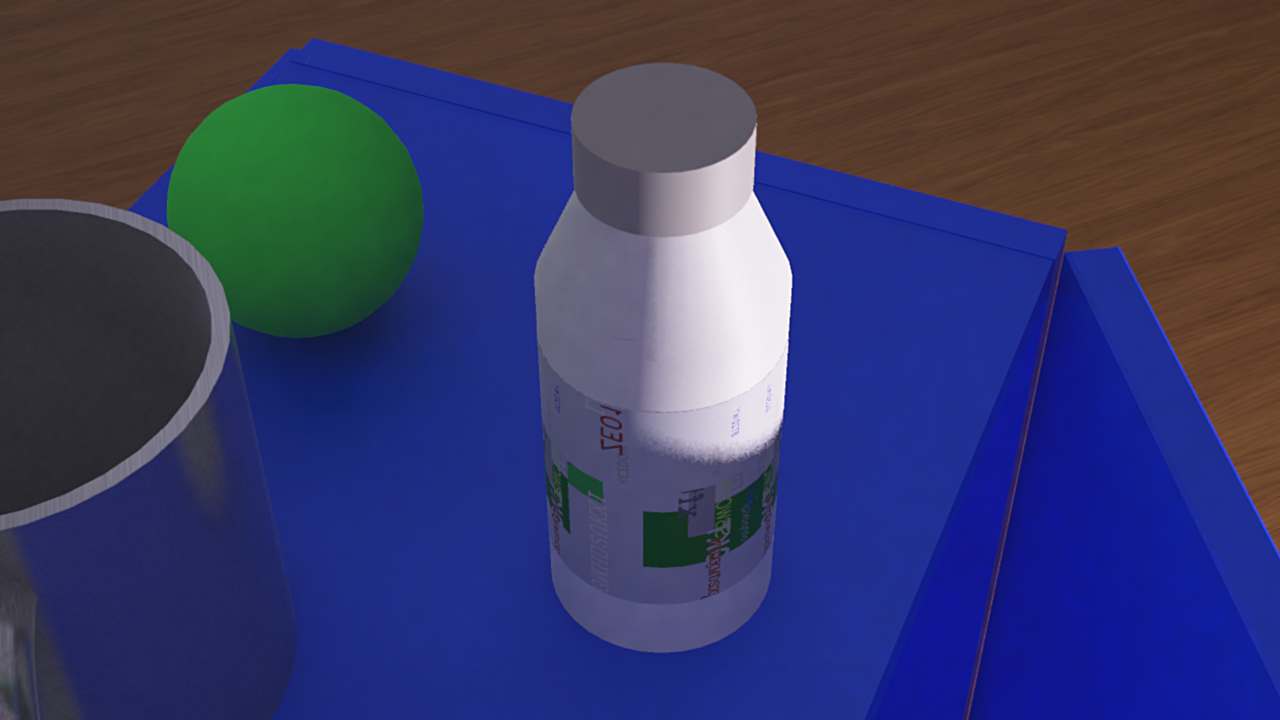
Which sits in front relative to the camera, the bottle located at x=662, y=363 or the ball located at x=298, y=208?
The bottle
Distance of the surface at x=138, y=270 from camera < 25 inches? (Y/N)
Y
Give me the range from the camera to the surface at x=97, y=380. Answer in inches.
~13.9 inches
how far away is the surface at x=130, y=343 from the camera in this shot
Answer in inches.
~13.6 inches
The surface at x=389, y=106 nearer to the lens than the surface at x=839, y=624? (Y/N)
N
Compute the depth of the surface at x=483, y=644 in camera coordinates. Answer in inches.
~14.0 inches
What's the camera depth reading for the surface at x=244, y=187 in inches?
~15.0 inches
